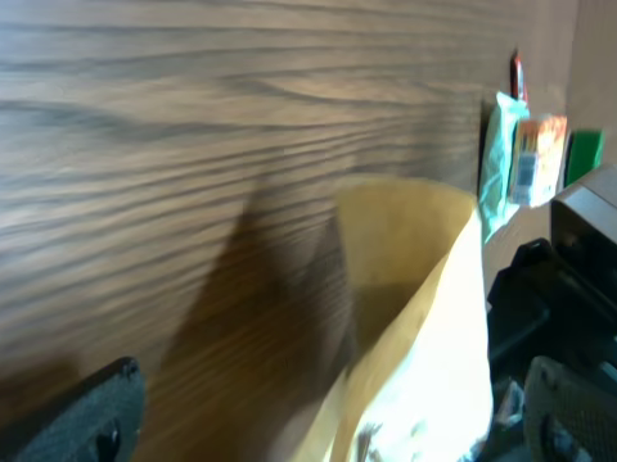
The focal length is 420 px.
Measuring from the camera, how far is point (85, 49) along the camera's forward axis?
0.316ft

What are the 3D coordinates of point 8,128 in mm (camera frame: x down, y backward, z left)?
(-21, -87, 61)

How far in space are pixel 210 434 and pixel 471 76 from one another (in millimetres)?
294

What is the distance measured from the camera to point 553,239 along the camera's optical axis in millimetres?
161

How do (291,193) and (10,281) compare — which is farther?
(291,193)

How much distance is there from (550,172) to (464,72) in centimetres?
13.3

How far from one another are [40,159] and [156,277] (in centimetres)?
4.2

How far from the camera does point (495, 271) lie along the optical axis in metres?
0.461

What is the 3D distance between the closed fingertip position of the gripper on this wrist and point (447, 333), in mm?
38

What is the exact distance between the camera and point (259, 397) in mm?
163

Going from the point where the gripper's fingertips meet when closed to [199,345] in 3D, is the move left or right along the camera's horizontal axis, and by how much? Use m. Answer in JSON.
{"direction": "left", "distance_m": 0.038}

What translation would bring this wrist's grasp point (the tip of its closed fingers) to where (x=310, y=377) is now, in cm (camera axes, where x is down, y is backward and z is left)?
(3.3, -9.5, 0.2)

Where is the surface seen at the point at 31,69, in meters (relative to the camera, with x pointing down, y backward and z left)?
(-0.034, -0.089, 0.058)

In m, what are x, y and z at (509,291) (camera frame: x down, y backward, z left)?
(0.028, -0.184, -0.091)

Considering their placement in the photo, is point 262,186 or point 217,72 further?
point 262,186

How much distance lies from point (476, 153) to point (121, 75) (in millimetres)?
306

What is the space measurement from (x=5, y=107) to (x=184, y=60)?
0.152 feet

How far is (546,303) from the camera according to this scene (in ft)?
0.573

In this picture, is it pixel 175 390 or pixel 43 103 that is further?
pixel 175 390

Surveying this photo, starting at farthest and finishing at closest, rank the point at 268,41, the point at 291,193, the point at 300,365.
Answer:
the point at 300,365 > the point at 291,193 > the point at 268,41

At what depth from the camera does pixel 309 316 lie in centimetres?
18.3

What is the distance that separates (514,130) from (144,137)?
32.6 cm

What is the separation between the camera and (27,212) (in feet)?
0.301

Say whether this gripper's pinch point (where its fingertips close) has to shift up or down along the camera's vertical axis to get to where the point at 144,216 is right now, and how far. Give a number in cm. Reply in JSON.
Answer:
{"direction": "up", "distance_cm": 3.8}

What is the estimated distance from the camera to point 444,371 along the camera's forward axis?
113mm

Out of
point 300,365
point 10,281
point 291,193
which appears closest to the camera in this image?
point 10,281

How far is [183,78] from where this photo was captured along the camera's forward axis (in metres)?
0.117
